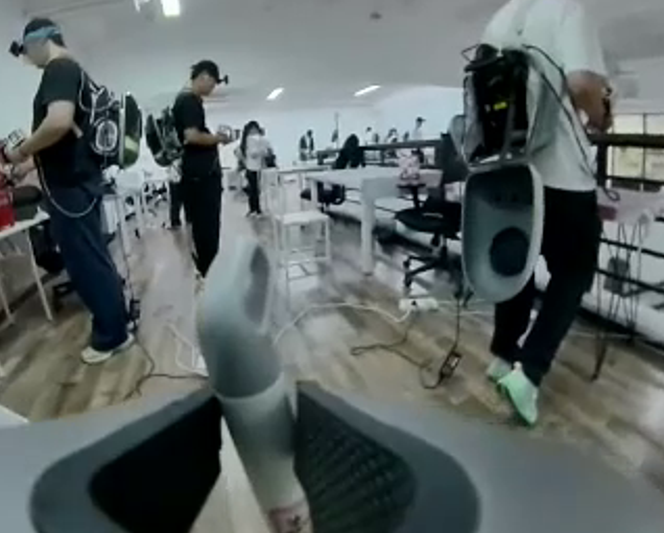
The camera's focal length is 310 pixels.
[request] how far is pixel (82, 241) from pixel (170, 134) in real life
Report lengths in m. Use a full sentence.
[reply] The direct distance between pixel (170, 134) and pixel (82, 241) works out to 1.027 m.
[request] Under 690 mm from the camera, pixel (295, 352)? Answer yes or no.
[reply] no
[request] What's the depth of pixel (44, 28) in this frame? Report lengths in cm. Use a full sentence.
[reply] The range from the camera to pixel (44, 28) is 82.5 cm.
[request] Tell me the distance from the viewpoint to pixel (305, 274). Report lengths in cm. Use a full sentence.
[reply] From the lens, pixel (305, 274) is about 252.4 cm away.
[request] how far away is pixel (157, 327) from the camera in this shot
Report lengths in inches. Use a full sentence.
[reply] In this image, the depth of pixel (157, 327) is roughly 69.5 in.
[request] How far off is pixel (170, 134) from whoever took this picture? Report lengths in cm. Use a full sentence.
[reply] Relative to the camera, pixel (170, 134) sits at a depth of 181.8 cm.
